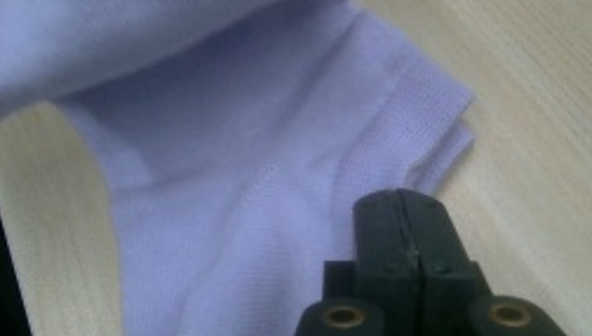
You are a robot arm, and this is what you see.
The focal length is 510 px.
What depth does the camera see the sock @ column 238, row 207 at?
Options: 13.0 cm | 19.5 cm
13.0 cm
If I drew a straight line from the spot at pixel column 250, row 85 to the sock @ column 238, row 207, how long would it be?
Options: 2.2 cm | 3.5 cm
3.5 cm
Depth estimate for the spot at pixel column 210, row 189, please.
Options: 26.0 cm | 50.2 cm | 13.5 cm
13.5 cm
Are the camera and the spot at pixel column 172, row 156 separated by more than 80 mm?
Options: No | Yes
Yes
